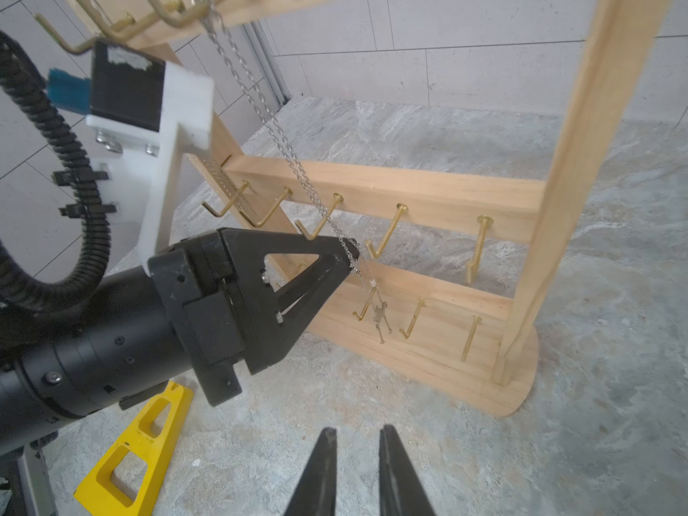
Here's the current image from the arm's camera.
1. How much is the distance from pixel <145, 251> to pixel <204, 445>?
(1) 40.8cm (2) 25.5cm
2
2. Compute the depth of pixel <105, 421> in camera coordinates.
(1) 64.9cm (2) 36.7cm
2
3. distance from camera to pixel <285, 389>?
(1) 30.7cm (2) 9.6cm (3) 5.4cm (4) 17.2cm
1
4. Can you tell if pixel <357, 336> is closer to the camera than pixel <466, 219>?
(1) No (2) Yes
1
